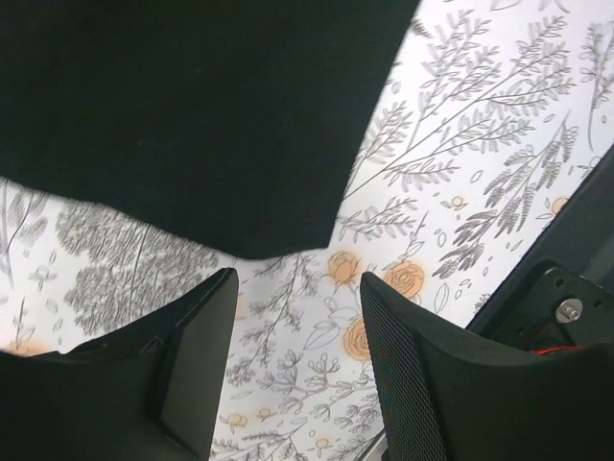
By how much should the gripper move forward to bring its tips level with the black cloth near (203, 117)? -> Around 2.6in to go.
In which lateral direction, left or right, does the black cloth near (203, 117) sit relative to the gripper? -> For the black cloth near (203, 117), it's left.
